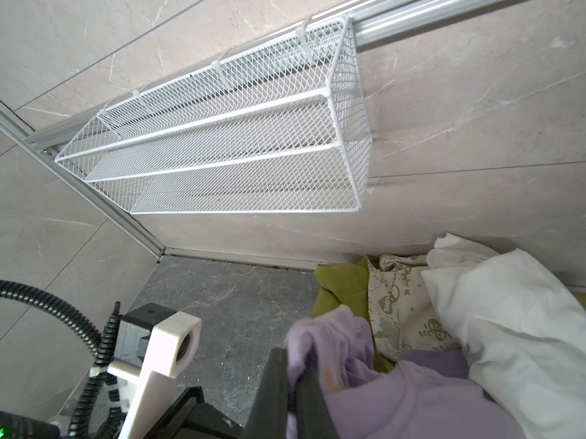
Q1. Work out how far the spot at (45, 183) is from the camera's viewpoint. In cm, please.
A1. Approx. 62.1 centimeters

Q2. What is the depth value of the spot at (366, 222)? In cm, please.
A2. Approx. 44.3 centimeters

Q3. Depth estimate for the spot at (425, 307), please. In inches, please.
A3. Approx. 15.7 inches

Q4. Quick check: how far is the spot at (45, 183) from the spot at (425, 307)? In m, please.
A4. Approx. 0.899 meters

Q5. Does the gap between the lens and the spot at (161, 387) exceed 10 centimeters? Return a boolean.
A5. True

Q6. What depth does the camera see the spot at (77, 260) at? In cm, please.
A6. Approx. 67.9 centimeters

